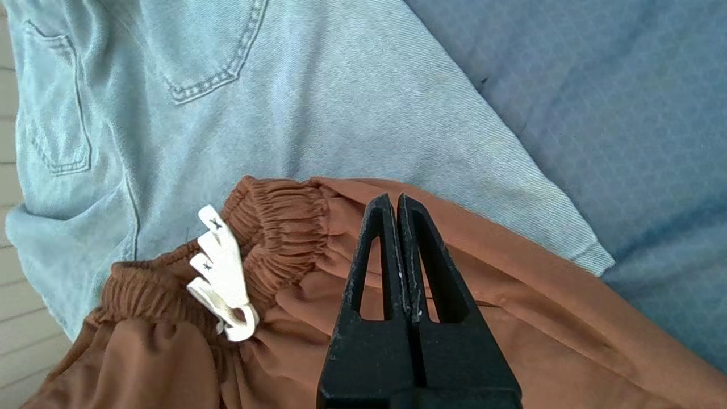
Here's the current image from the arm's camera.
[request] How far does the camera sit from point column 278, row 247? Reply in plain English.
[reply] It's 8.5 inches away.
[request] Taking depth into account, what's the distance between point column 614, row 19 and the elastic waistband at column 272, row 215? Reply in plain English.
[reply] roughly 8.2 inches
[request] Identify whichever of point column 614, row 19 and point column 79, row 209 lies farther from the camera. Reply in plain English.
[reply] Point column 79, row 209 is further away.
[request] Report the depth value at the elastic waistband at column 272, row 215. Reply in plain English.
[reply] The elastic waistband at column 272, row 215 sits about 8.5 inches away.
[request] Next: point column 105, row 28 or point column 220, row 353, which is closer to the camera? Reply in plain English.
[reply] It's point column 220, row 353.
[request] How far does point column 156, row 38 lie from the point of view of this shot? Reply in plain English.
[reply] Maybe 12.3 inches.
